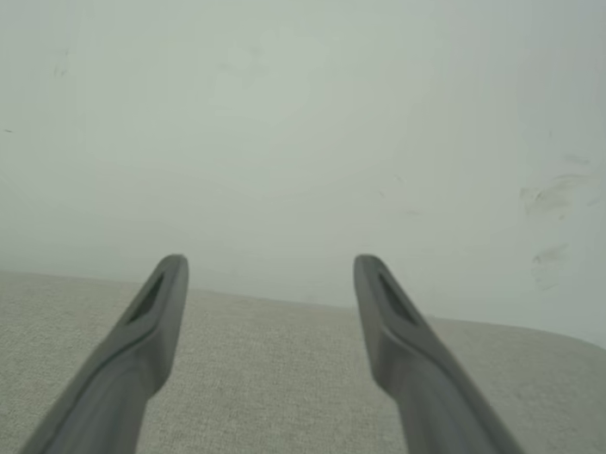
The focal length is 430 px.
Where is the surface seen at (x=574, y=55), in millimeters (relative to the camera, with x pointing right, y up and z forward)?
(350, 222, 571)

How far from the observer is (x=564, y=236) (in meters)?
0.646

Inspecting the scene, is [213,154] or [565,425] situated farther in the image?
[213,154]

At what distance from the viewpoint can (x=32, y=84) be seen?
0.623 m

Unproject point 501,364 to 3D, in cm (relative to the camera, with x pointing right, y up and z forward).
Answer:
(19.1, -13.3, 41.5)

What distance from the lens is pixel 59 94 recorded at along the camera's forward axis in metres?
0.625

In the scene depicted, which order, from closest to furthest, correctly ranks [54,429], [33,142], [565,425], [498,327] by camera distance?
[54,429]
[565,425]
[498,327]
[33,142]

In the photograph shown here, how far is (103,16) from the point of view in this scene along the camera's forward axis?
1.931 ft

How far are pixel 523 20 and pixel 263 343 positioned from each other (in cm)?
52.0

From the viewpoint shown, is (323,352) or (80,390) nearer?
(80,390)

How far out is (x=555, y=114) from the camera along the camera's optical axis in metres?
0.594

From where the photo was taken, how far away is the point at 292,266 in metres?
0.690

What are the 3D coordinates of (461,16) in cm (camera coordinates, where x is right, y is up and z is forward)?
(20.3, 27.2, 56.5)

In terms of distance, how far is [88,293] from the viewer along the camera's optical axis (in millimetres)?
469

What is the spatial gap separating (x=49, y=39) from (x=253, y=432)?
631mm

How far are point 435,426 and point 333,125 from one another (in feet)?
1.896

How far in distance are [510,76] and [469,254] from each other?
257 mm

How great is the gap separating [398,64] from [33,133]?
1.871ft

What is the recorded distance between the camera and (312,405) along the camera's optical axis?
323 mm

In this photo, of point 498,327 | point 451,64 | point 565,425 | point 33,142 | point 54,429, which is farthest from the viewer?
point 33,142

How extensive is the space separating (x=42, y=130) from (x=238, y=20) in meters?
0.359

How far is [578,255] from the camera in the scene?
65.4 centimetres
